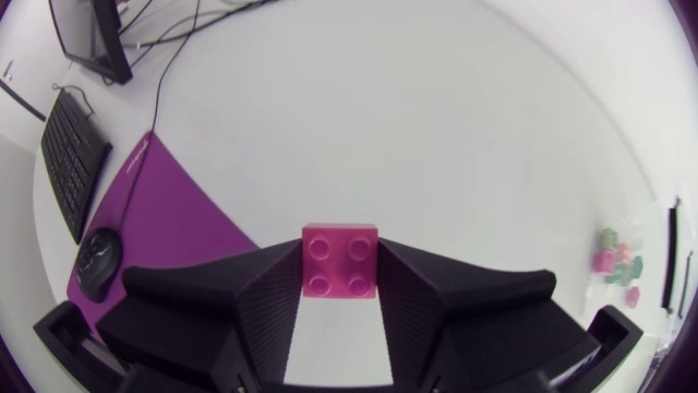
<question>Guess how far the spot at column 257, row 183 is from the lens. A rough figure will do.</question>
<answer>23 cm</answer>
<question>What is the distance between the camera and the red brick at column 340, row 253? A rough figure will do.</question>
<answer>10 cm</answer>
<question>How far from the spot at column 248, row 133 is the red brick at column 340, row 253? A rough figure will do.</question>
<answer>20 cm</answer>
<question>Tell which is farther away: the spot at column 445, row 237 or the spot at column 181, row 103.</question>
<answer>The spot at column 181, row 103</answer>
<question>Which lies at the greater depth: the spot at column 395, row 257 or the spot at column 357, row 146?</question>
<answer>The spot at column 357, row 146</answer>
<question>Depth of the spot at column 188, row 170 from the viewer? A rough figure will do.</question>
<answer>24 cm</answer>
